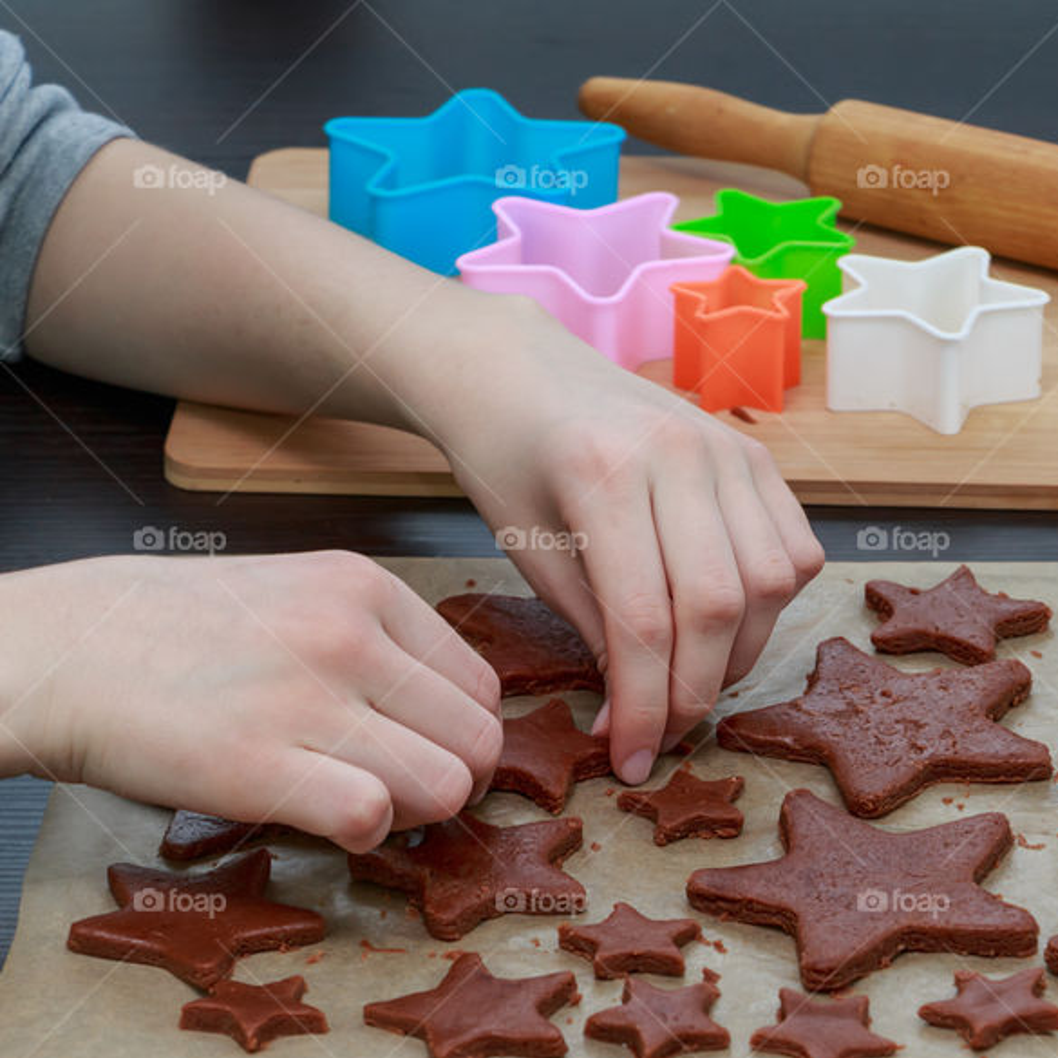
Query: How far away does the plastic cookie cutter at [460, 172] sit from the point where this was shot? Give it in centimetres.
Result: 98 centimetres.
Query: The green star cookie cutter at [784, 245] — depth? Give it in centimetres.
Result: 91 centimetres.
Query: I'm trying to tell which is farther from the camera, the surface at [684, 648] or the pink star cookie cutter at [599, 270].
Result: The pink star cookie cutter at [599, 270].
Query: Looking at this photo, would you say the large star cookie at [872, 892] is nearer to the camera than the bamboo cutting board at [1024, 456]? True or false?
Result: True.
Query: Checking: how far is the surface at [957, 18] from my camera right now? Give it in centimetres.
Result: 114 centimetres.
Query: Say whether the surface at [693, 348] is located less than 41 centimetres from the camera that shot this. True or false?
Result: False.
